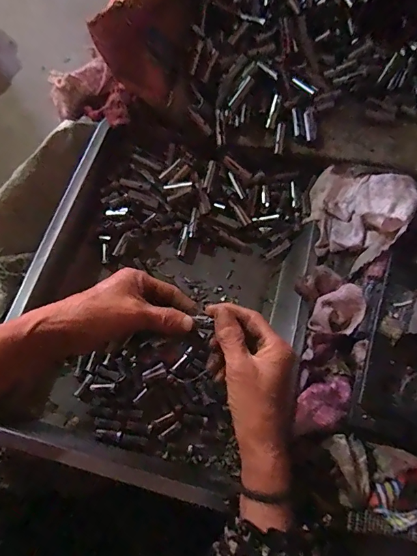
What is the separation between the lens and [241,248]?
472 millimetres

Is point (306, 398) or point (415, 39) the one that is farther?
point (415, 39)

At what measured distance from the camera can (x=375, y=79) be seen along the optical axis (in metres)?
0.47

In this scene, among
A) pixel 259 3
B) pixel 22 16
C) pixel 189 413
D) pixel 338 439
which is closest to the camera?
pixel 338 439

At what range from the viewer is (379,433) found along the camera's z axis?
37.2 centimetres

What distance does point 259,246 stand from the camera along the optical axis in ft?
1.55

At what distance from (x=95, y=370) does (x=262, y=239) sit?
0.24 m

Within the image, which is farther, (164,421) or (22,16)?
(22,16)

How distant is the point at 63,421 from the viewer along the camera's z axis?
0.37 m

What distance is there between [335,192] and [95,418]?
0.35 m

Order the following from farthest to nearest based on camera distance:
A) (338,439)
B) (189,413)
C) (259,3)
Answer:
1. (259,3)
2. (189,413)
3. (338,439)

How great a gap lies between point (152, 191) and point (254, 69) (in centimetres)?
17.6

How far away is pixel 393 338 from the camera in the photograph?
0.37m

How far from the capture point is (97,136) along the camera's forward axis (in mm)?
449

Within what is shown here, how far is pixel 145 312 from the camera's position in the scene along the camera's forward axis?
0.32 m

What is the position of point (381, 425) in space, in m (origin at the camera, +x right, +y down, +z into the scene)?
(0.160, 0.136, 0.367)

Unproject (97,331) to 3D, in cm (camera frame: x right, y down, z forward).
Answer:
(-9.0, 4.4, 31.6)

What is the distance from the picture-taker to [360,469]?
349 mm

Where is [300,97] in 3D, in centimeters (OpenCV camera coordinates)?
(10.4, -20.5, 45.0)

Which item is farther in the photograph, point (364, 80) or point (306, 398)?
point (364, 80)

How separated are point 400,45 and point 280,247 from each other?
0.918 ft

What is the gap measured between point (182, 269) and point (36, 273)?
0.16 m

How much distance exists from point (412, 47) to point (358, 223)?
0.750ft
